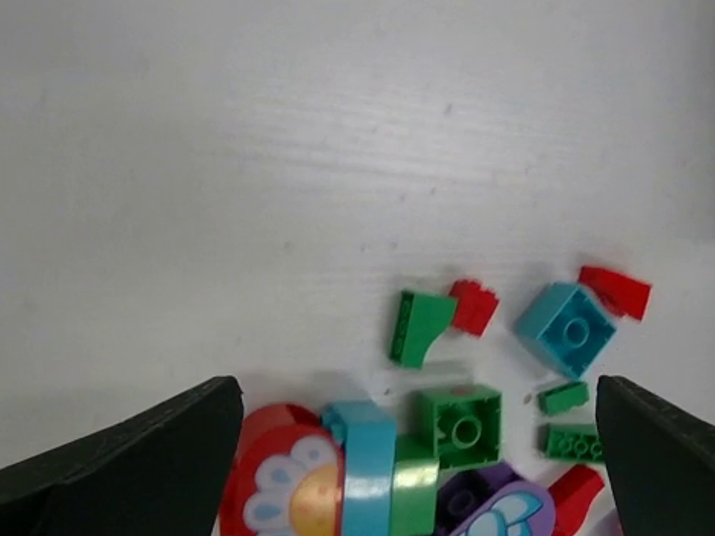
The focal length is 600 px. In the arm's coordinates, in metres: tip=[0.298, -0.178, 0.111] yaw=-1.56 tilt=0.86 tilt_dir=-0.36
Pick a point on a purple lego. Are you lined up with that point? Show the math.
Purple lego: at (496, 518)
Going straight down, the gripper lands at: (323, 339)
Offset right in the picture ≈ 0.065 m
Offset up in the picture ≈ -0.076 m
Picture right, in the arm's axes = (cos(yaw), sin(yaw)) = (cos(-1.56), sin(-1.56)) = (0.011, -1.000)
Picture up, in the arm's axes = (-sin(yaw), cos(yaw)) = (1.000, 0.011)
Move = offset right × picture right + offset up × picture up = 0.065 × (0.011, -1.000) + (-0.076) × (1.000, 0.011) = (-0.075, -0.066) m
Goal = tip + move = (0.298, -0.178) + (-0.075, -0.066) = (0.223, -0.244) m
Length of the move = √((-0.075)² + (-0.066)²) = 0.100 m
Lined up (within 0.02 m)? 0.100 ≥ 0.02, so no
